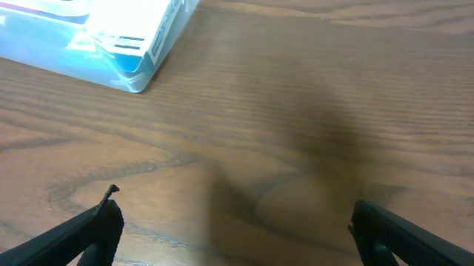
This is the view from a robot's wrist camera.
<question>Give the lateral move that would center the gripper on the container @ (121, 70).
(A) 3.8 inches to the left
(B) 3.8 inches to the right</question>
<answer>(A)</answer>
